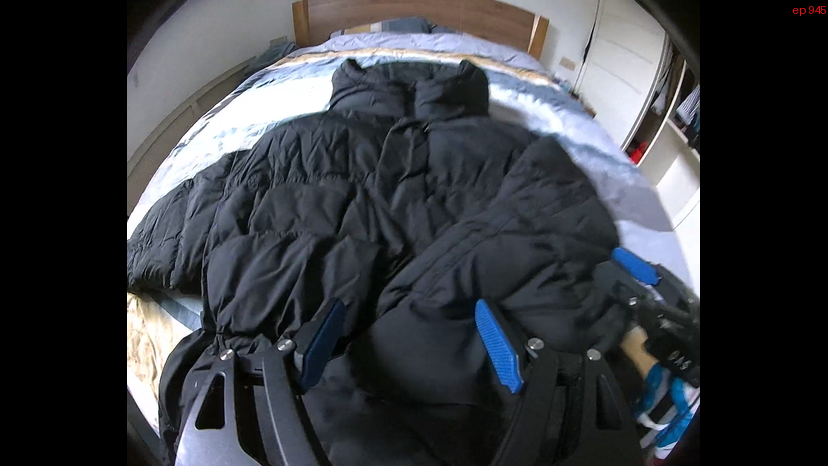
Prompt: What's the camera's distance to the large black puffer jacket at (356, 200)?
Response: 21 centimetres from the camera.

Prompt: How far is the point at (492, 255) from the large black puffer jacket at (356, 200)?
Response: Roughly 14 centimetres.

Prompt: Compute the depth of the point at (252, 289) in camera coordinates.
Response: Maybe 13 centimetres.

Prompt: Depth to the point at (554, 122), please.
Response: I'd say 46 centimetres.

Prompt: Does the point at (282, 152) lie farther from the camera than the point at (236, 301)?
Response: Yes

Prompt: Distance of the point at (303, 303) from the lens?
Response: Close to 13 centimetres.

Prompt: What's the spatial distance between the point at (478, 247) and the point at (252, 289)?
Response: Around 17 centimetres, point to point.

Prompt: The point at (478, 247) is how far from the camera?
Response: About 14 centimetres.

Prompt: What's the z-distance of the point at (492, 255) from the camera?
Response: I'd say 13 centimetres.

